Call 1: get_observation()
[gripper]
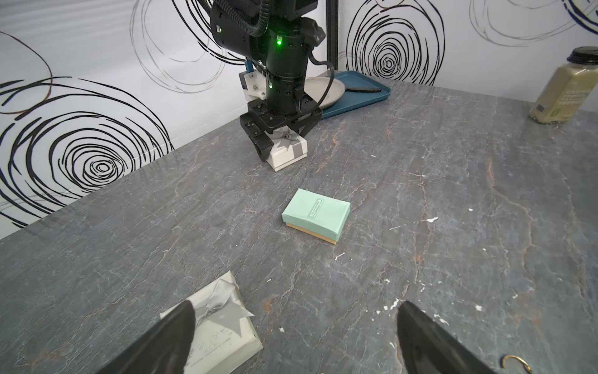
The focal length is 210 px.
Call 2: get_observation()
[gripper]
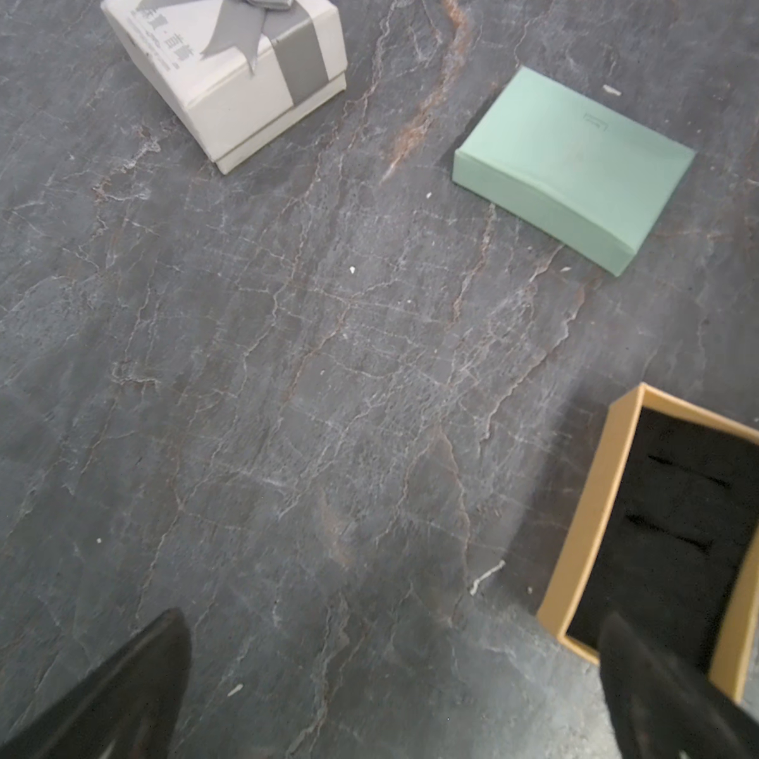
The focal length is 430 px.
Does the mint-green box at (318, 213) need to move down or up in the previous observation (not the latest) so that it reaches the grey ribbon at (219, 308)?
Down.
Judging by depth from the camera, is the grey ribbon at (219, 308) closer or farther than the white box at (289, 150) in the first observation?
Closer.
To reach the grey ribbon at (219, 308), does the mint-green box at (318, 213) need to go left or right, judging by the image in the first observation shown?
Left.
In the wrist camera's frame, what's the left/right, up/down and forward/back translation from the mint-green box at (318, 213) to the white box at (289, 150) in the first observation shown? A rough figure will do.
Left 4 centimeters, then up 10 centimeters, then forward 11 centimeters.
